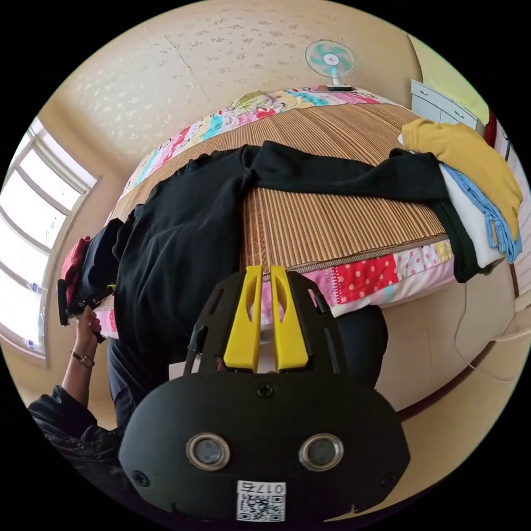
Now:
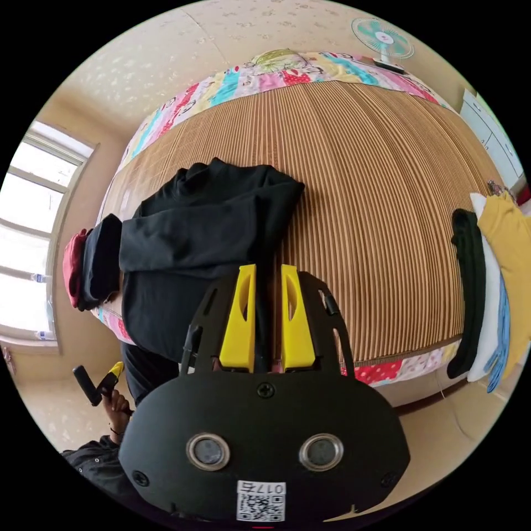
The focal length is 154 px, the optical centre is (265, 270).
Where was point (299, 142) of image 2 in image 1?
hidden
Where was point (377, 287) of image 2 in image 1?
[337, 203]
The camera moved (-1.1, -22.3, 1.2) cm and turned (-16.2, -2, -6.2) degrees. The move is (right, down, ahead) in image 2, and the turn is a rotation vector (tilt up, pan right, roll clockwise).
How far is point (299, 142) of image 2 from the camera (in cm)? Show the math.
In image 1: hidden, so can't triangulate
Depth ≈ 29.3 cm
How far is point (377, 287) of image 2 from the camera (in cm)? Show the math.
In image 1: (337, 203)
Lens distortion: too large to triangulate
Depth ≈ 21.9 cm
